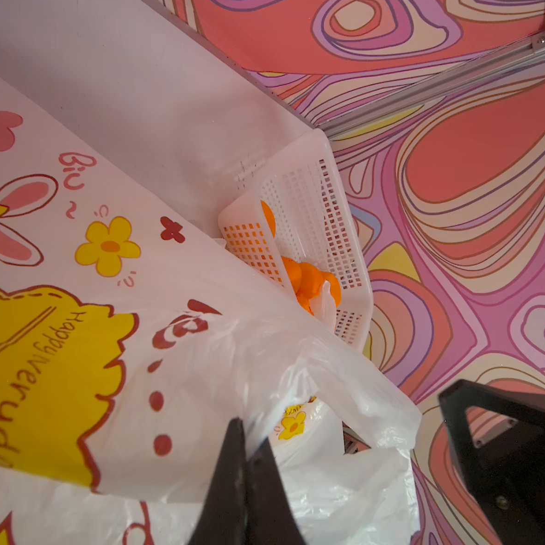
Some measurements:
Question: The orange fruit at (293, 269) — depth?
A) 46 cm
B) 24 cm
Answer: A)

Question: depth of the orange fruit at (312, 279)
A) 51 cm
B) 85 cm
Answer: A)

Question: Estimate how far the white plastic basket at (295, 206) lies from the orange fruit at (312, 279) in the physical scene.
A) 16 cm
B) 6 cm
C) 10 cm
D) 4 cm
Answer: A)

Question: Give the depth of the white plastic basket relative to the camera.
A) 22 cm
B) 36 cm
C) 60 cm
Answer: C)

